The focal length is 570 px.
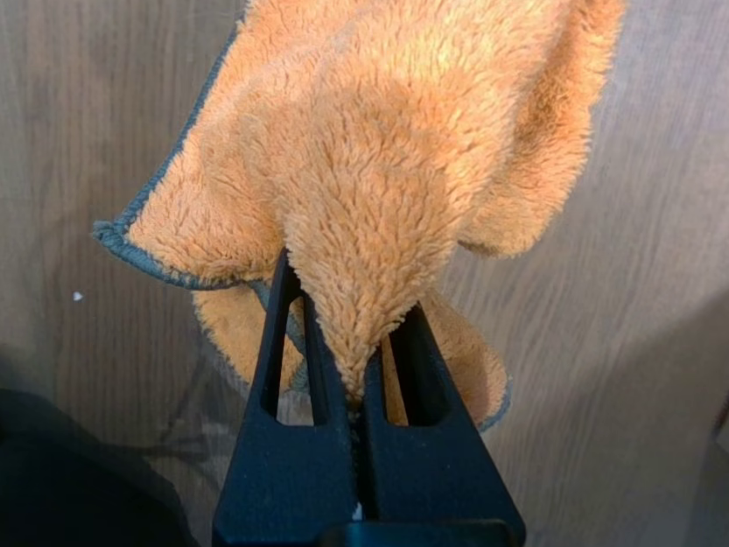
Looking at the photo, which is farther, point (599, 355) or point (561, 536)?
point (561, 536)

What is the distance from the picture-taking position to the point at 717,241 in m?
0.489

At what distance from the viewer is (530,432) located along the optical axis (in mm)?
550

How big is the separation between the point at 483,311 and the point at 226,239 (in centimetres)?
38.9

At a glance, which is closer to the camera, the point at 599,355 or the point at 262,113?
the point at 262,113

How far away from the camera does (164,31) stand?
1.249 feet

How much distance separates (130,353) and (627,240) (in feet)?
1.404

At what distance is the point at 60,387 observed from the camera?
483 mm

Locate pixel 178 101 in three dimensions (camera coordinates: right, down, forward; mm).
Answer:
(-138, -128, 399)

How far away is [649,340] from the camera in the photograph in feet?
1.707

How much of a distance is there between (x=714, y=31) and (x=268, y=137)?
435 millimetres

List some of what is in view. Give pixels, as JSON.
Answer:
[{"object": "cloth", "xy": [394, 128]}]

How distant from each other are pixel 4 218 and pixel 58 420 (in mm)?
199

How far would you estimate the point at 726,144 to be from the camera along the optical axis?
45.9cm

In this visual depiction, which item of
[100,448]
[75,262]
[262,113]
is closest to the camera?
[262,113]

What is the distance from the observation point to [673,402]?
1.795 feet

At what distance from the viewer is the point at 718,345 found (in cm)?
52.7

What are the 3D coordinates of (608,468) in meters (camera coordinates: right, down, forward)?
(0.232, 0.187, 0.573)
